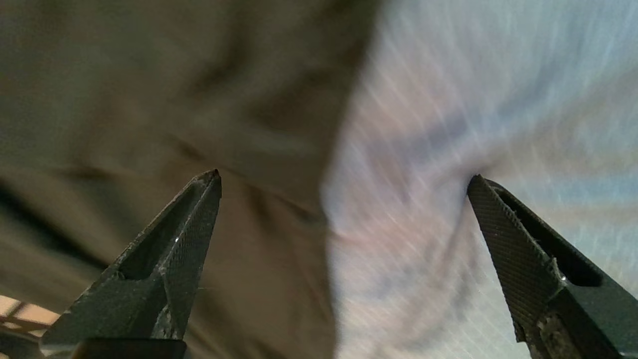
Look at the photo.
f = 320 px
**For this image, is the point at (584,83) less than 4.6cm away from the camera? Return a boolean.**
False

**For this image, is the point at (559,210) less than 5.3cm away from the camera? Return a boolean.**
False

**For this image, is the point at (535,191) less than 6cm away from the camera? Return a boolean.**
False

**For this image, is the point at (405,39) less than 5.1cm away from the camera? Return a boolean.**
False

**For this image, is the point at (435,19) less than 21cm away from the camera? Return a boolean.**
True

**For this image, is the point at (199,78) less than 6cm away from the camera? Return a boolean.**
False

